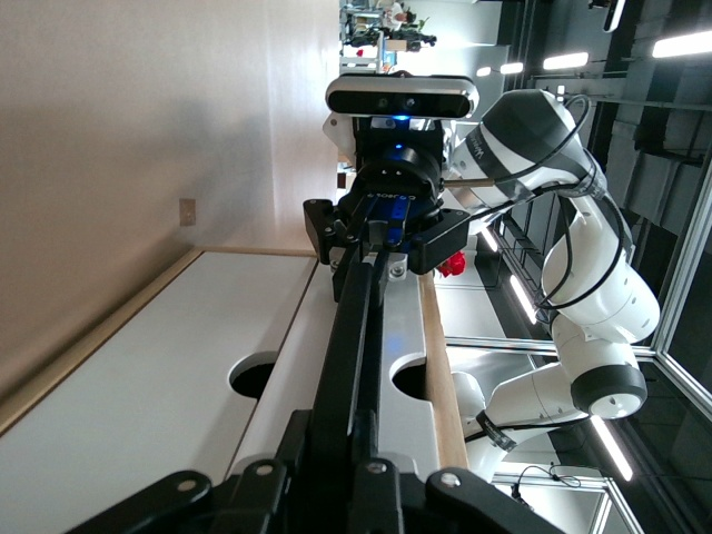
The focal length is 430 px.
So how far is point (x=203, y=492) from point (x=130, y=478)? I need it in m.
0.081 m
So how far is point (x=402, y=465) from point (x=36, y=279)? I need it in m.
0.199 m
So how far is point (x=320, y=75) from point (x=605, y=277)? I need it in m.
0.787 m
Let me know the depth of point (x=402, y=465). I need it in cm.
17.1 cm
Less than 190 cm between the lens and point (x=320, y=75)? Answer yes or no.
Yes
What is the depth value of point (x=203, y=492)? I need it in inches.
4.3 in
